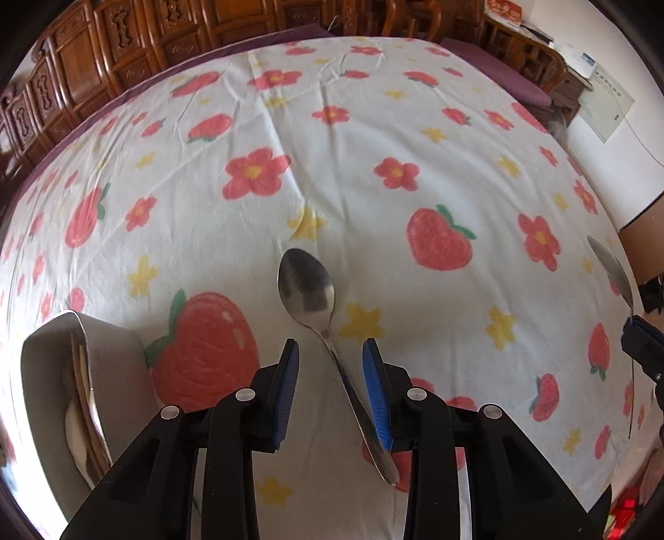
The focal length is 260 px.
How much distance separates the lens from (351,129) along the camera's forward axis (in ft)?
0.644

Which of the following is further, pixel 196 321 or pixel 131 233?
pixel 131 233

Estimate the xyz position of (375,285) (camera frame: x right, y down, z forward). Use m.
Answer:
(0.025, 0.002, 0.148)

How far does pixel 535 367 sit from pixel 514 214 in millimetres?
125

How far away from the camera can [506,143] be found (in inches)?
8.10

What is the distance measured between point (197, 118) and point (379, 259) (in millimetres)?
252

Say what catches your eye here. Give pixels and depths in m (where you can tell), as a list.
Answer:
- steel spoon (306,287): 0.146 m
- grey utensil container (115,357)
- flowered cloth (373,125): 0.200 m

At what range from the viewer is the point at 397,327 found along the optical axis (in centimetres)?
13.9

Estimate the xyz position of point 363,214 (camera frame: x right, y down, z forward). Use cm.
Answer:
(2.1, -4.5, 16.4)

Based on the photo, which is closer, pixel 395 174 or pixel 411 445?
pixel 411 445

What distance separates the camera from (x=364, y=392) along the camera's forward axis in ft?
0.417

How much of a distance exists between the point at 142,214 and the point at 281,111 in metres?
0.162

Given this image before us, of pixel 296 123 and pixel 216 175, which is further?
pixel 296 123

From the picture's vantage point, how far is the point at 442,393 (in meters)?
0.126

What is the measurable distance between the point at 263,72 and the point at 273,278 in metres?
0.301

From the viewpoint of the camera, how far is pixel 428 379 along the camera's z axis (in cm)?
12.9

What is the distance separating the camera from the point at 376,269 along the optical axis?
15.1cm

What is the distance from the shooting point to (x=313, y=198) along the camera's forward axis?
0.552 ft
